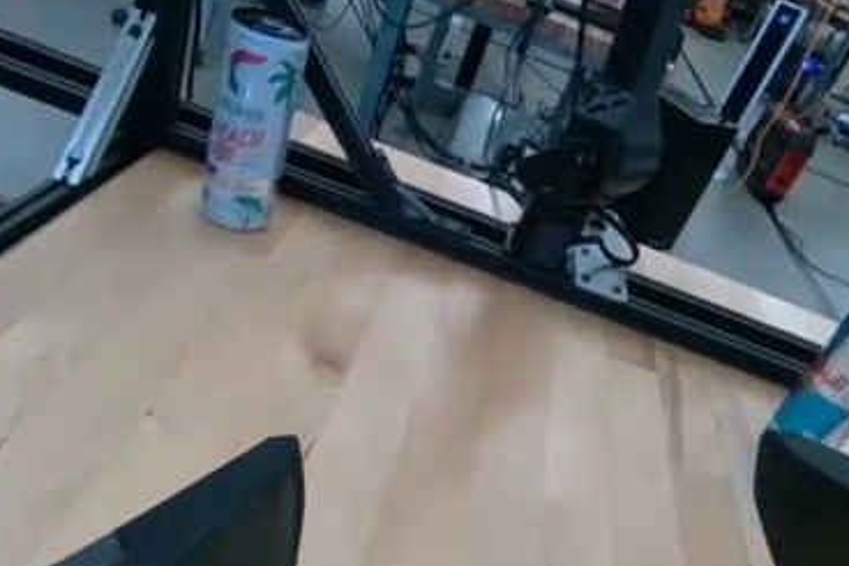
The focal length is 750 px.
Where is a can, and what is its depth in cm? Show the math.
Location: (264, 58)
Opposite edges: (233, 226), (272, 18)
Apparent size = sqrt((272 - 233)^2 + (226 - 18)^2) = 212 px
True size ≈ 15.3 cm
Depth = focal length * true size / apparent size = 750 * 15.3 / 212 = 54.1 cm
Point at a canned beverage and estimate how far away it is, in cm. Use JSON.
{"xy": [838, 393], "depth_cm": 54.3}
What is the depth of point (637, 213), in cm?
287.6
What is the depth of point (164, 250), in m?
0.533
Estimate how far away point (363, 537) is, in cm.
39.3
